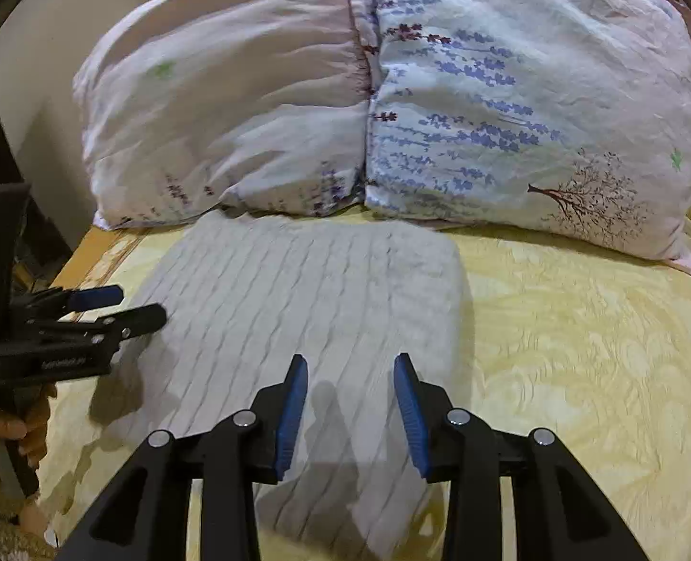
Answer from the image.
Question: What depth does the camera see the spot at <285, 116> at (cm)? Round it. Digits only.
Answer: 24

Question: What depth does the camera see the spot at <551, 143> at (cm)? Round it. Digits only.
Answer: 16

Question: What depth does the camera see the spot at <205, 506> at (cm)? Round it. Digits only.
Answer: 4

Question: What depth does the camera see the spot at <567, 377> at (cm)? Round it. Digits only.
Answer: 14

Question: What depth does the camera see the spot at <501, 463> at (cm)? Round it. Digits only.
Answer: 6

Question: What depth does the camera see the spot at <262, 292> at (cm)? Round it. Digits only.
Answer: 16

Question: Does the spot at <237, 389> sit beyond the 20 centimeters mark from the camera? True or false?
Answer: false

